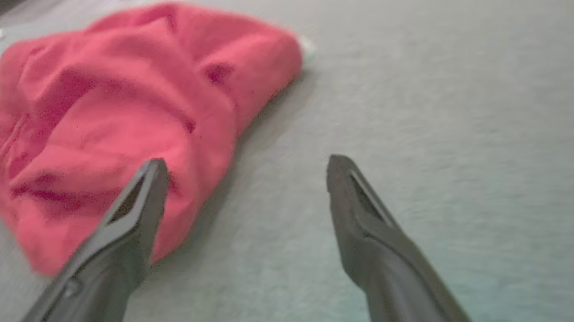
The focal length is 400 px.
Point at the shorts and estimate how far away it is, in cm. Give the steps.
Pixel: (112, 114)
Opposite edges: (22, 249), (192, 5)
Span in the image = √((192 - 22)² + (249 - 5)²) = 297 px
Actual span ≈ 13.6 cm
Distance from the camera = focal length × actual span / span in the image = 400 × 13.6 / 297 = 18.3 cm
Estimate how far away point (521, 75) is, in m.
0.190
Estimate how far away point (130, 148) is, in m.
0.159
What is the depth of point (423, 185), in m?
0.158
